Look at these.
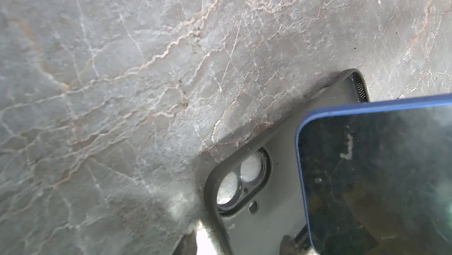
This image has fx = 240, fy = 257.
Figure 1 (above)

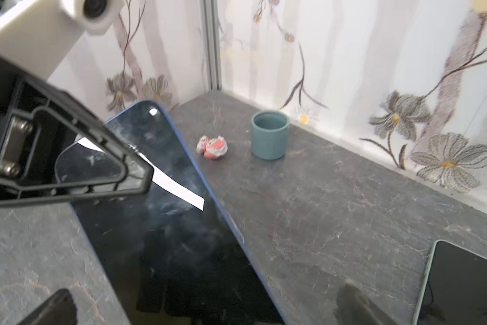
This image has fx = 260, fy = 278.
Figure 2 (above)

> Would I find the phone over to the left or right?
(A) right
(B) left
(A) right
